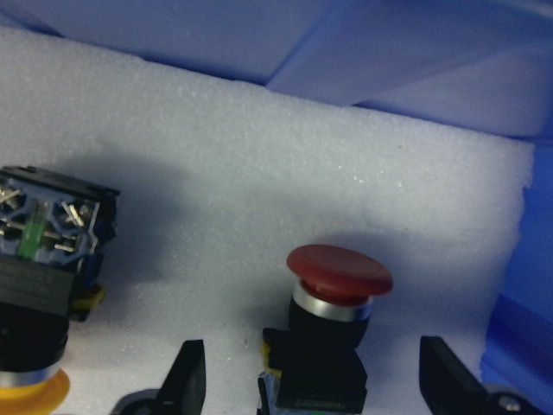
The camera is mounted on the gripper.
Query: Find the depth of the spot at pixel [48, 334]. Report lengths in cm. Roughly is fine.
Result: It's about 13 cm away.
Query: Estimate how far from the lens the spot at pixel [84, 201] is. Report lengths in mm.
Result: I'd say 123 mm.
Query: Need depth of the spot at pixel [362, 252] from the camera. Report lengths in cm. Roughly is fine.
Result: Looks like 17 cm.
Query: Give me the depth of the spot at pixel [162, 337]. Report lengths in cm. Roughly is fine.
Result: The depth is 16 cm.
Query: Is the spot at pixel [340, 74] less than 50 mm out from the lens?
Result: No
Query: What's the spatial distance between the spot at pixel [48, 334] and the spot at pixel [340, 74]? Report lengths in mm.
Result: About 121 mm.
